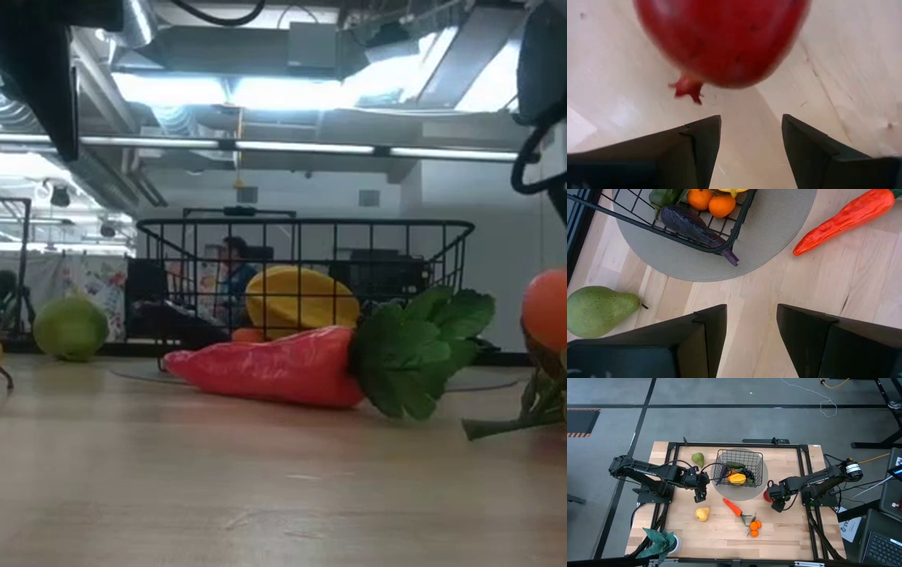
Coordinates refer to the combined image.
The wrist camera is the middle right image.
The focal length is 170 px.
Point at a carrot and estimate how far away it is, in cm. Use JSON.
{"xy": [844, 218], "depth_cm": 25.7}
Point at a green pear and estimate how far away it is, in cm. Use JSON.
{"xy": [598, 311], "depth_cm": 26.0}
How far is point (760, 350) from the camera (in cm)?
28.0
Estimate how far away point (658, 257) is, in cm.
32.5
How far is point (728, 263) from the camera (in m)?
0.305
